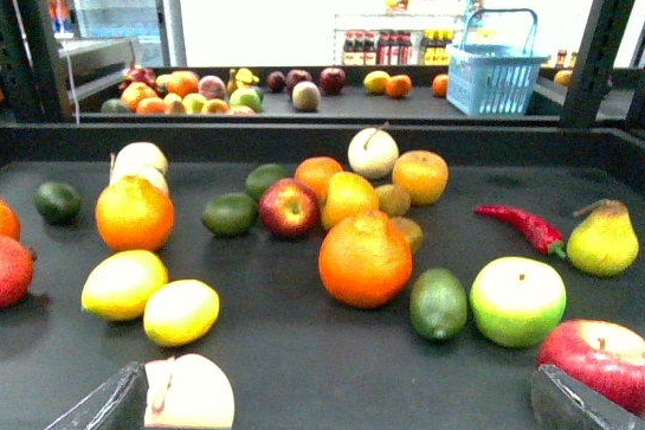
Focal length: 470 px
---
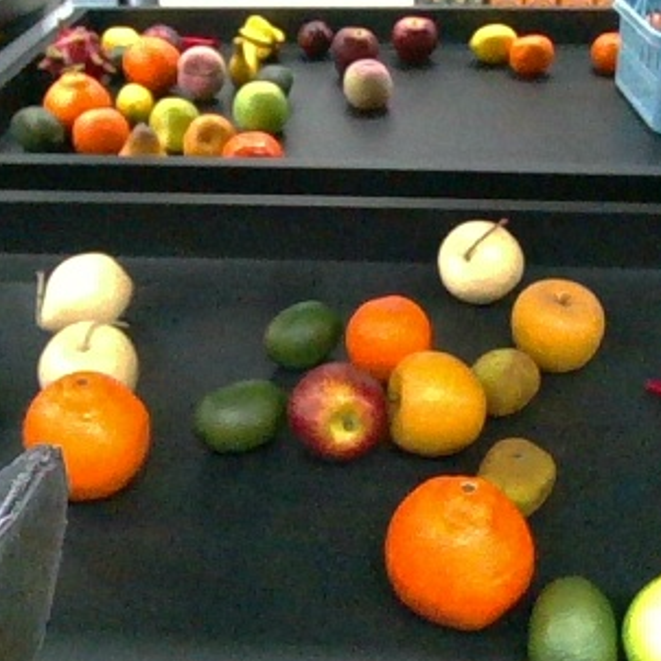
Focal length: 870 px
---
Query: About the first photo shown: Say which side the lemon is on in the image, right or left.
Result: left
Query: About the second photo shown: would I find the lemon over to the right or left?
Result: right
